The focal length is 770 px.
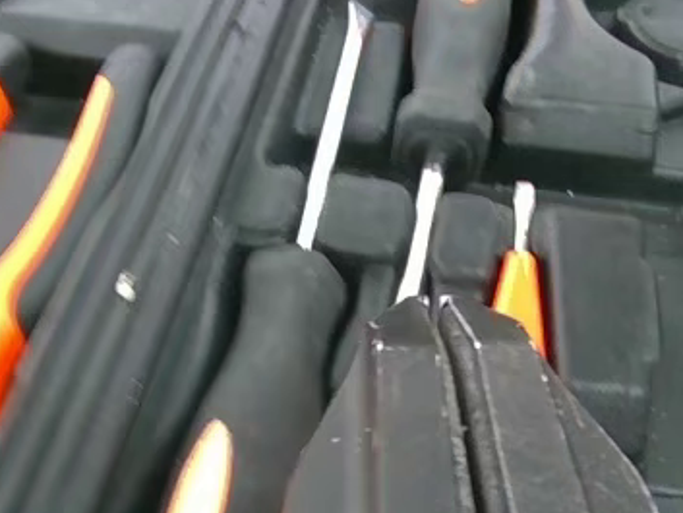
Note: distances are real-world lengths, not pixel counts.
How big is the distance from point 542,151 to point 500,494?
0.122 meters

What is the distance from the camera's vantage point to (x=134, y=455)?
4.57 inches

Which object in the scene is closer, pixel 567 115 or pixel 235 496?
pixel 235 496

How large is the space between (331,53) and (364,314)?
0.262 ft

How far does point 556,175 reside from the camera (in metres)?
0.172

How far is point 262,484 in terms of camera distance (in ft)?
0.365

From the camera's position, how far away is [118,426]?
0.115 meters

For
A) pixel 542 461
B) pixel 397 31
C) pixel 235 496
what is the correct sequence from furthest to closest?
1. pixel 397 31
2. pixel 235 496
3. pixel 542 461

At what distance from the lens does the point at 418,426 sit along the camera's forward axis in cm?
6.4

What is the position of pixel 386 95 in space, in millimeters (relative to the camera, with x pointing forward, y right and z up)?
(182, 11, 38)

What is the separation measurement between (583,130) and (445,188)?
3.3 cm

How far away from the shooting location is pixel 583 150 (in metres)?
0.167

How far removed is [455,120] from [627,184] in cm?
4.3

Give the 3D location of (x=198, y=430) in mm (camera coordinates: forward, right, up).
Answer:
(119, -22, -27)

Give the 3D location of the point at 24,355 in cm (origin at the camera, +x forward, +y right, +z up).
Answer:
(12.8, -5.2, -1.6)

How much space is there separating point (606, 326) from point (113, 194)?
9.2 centimetres

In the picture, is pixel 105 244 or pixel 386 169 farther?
pixel 386 169

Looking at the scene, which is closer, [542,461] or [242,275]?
[542,461]

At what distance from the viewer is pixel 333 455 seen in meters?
0.064

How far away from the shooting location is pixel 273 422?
0.118 metres

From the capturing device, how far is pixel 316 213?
0.152 metres

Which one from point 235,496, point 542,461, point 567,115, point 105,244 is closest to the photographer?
point 542,461

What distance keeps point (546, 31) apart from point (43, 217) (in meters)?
0.121
